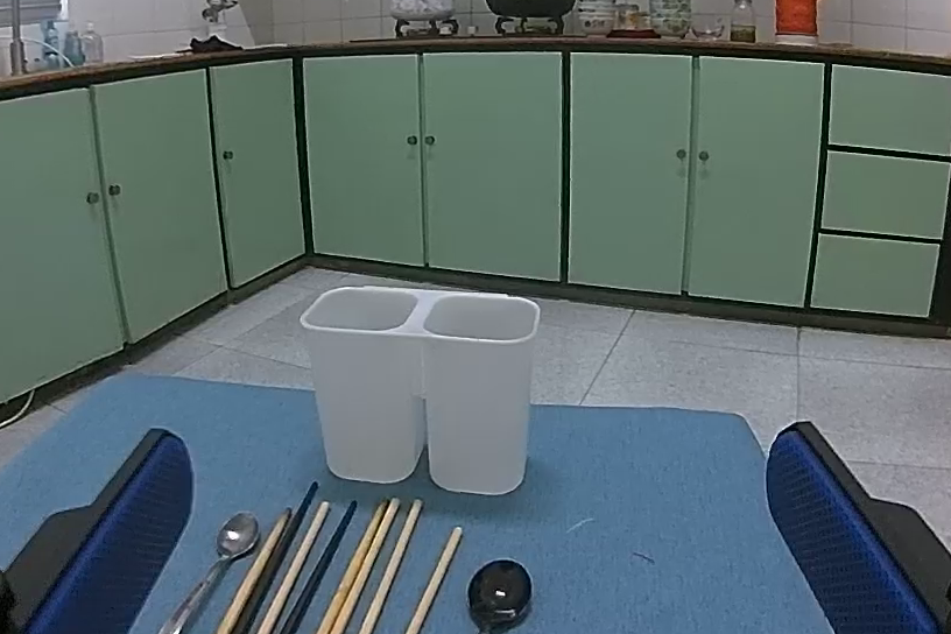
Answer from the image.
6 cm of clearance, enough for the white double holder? no
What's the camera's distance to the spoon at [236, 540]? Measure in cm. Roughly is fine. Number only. 40
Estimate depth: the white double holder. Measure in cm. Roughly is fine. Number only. 45
